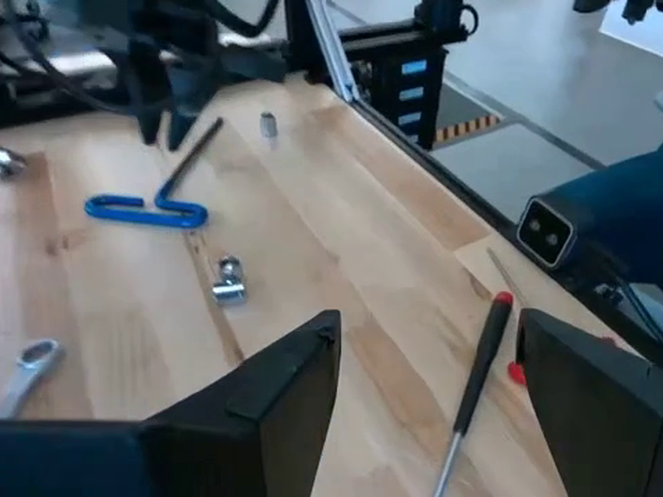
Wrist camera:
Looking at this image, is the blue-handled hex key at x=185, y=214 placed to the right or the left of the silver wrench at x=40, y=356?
right
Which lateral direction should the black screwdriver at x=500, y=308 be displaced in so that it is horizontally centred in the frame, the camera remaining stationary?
left
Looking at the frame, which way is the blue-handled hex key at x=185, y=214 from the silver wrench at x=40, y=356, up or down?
up
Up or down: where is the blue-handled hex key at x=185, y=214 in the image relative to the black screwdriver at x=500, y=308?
up
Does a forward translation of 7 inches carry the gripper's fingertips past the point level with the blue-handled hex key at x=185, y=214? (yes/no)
no
